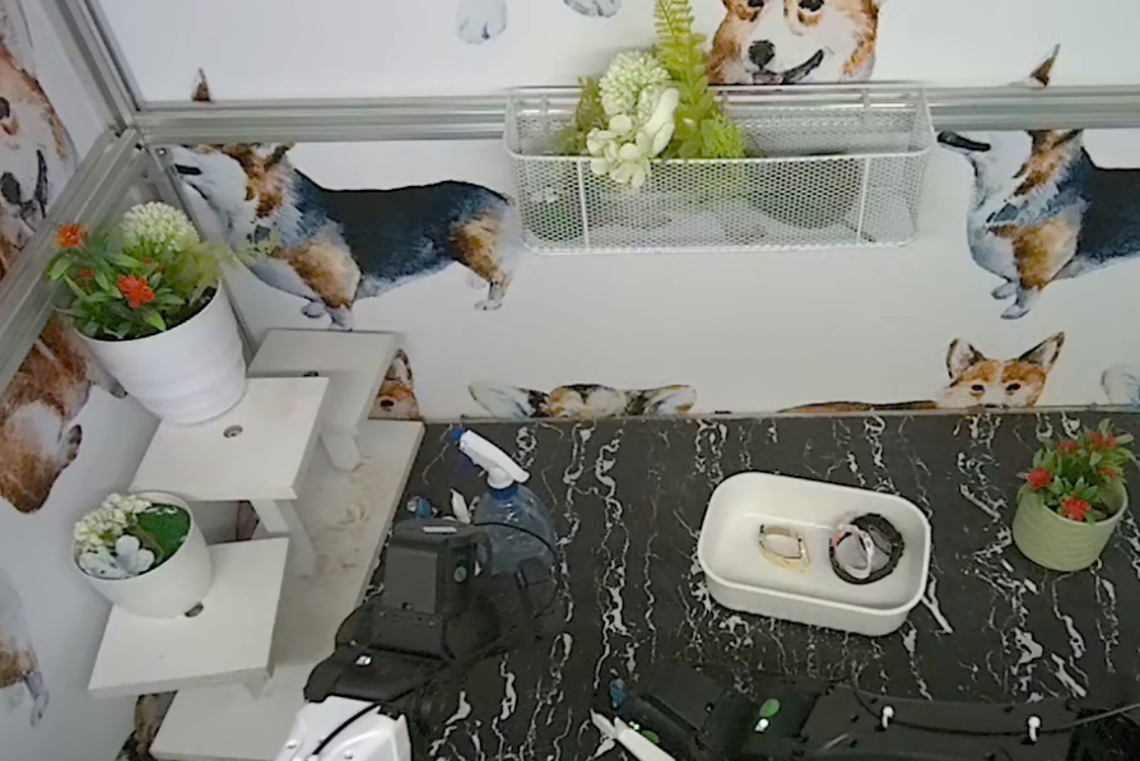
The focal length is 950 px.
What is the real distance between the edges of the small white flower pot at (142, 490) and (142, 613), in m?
0.11
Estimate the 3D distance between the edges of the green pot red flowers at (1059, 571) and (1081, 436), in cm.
16.8
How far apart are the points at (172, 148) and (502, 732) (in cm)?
68.0
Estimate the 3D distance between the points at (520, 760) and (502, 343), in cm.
51.3
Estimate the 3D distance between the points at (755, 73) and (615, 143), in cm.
20.5
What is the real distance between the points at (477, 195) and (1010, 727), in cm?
78.9
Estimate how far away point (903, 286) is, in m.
1.14
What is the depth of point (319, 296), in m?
1.13
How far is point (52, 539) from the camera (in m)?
0.82
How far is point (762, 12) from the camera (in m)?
0.90
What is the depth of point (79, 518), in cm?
80.8
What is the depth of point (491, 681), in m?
1.00
